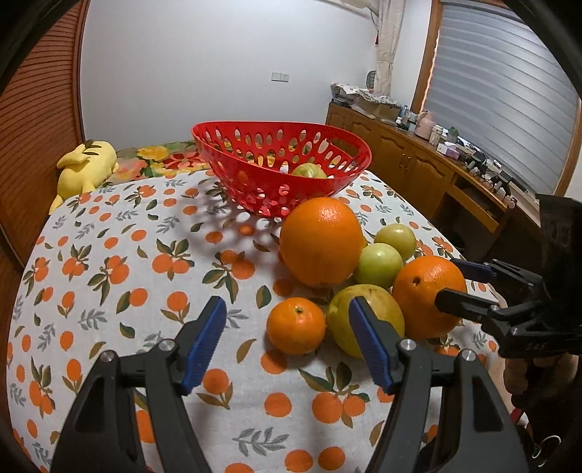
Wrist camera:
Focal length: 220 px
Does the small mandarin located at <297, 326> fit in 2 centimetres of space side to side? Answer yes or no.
No.

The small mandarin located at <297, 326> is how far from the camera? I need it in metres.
0.151

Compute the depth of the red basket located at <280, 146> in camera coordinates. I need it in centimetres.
38.4

